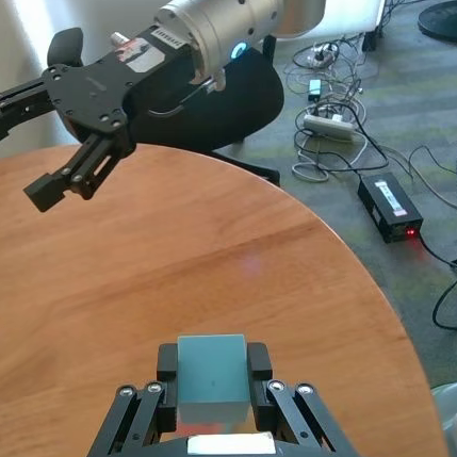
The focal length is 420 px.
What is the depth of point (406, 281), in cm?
116.5
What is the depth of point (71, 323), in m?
0.323
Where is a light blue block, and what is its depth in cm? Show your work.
Position in the image: (211, 360)
Edge pixels: (212, 336), (214, 422)
Size in pixels = √((214 - 212)² + (422 - 336)²) = 86 px
Real size ≈ 3.6 cm
Distance from the camera = focal length × real size / size in pixels = 420 × 3.6 / 86 = 17.6 cm
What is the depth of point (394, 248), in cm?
124.3
